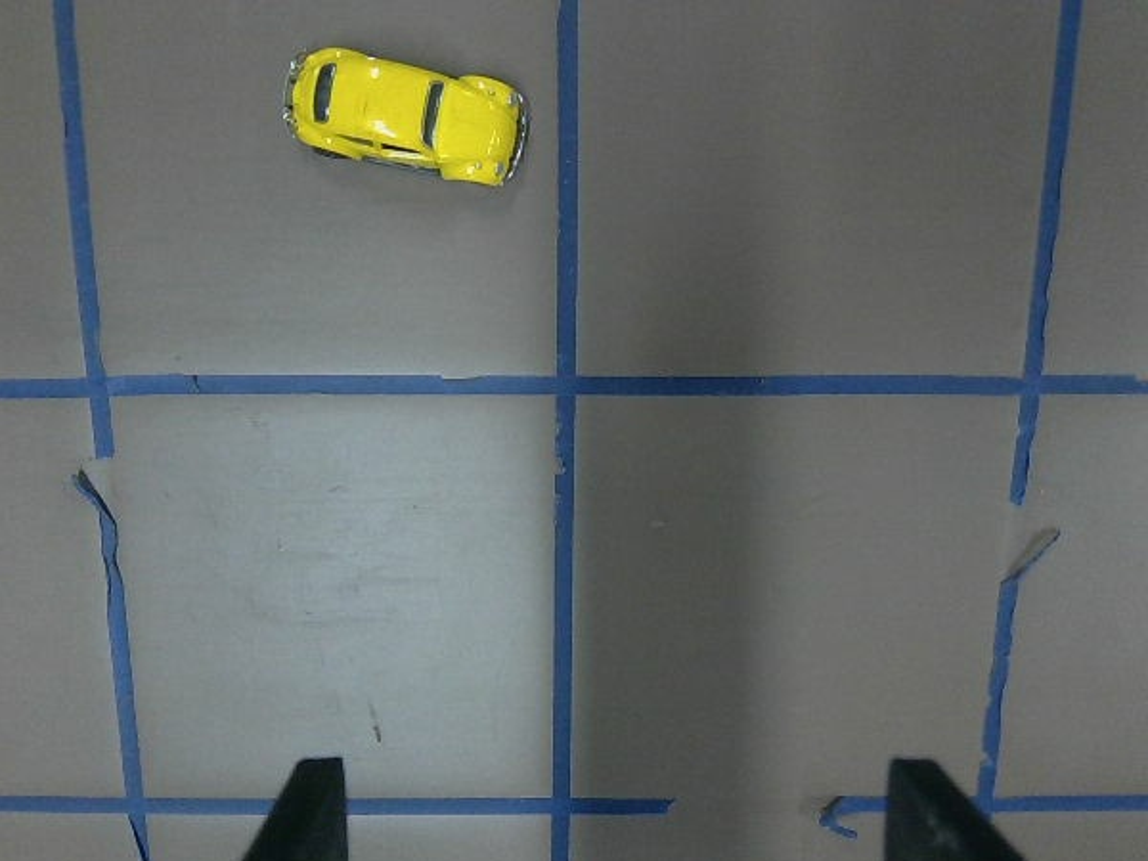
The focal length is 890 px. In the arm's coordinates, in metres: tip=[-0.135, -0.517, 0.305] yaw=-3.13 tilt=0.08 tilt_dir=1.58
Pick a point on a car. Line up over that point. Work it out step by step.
Car: pixel (354, 106)
Spot straight below the gripper: (564, 463)
Gap right in the image ≈ -0.097 m
Gap up in the image ≈ 0.174 m
Image right, in the arm's axes = (cos(yaw), sin(yaw)) = (cos(-3.13), sin(-3.13)) = (-1.000, -0.012)
Image up, in the arm's axes = (-sin(yaw), cos(yaw)) = (0.012, -1.000)
Move = gap right × image right + gap up × image up = -0.097 × (-1.000, -0.012) + 0.174 × (0.012, -1.000) = (0.099, -0.173) m
Goal = tip + move = (-0.135, -0.517) + (0.099, -0.173) = (-0.036, -0.690) m
Distance to move = √(0.099² + (-0.173)²) = 0.199 m
Lined up before moving (within 0.02 m)? 0.199 ≥ 0.02, so no
